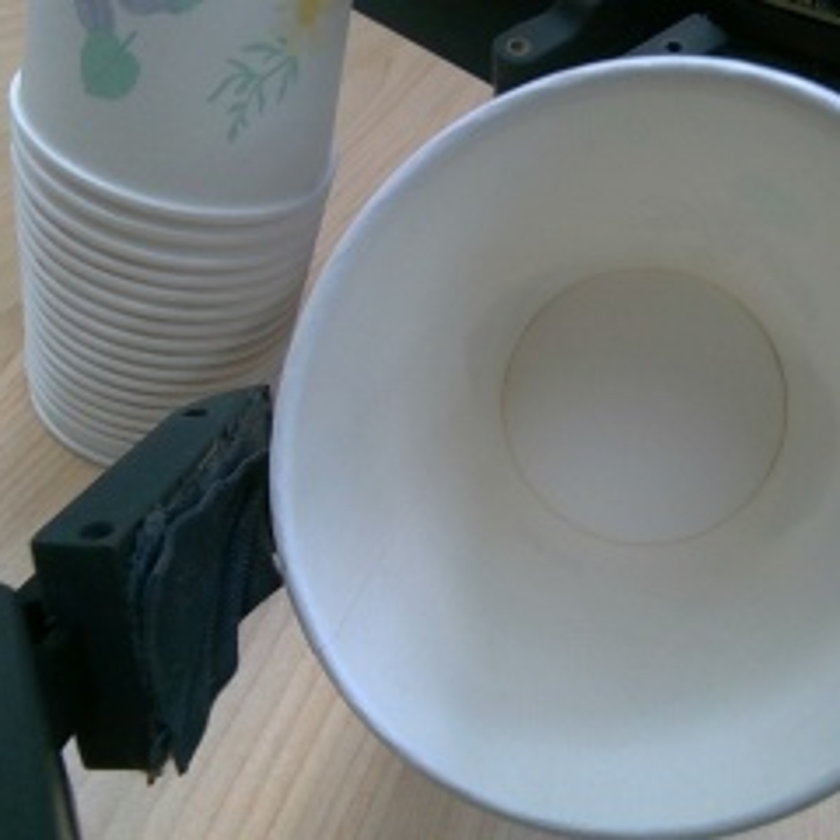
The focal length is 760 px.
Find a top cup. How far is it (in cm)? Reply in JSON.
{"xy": [173, 89], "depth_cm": 14.4}
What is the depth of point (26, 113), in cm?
15.8
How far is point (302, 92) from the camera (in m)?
0.158
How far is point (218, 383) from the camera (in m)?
0.208
